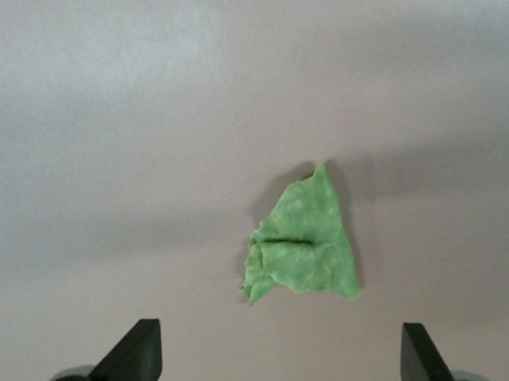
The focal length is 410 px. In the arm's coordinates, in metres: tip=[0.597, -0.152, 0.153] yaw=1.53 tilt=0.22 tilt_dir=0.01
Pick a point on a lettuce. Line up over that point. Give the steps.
Lettuce: pixel (302, 241)
Where the gripper would land: (291, 219)
Offset right in the image: about 0.008 m
Offset up in the image: about -0.023 m
Image right, in the arm's axes = (cos(yaw), sin(yaw)) = (cos(1.53), sin(1.53)) = (0.041, 0.999)
Image up, in the arm's axes = (-sin(yaw), cos(yaw)) = (-0.999, 0.041)
Move = offset right * image right + offset up * image up = 0.008 * (0.041, 0.999) + (-0.023) * (-0.999, 0.041) = (0.023, 0.007) m
New position = tip + move = (0.597, -0.152) + (0.023, 0.007) = (0.620, -0.145) m
Length of the move = sqrt(0.023^2 + 0.007^2) = 0.024 m
Lined up to begin with (within 0.02 m)? 0.024 >= 0.02, so no
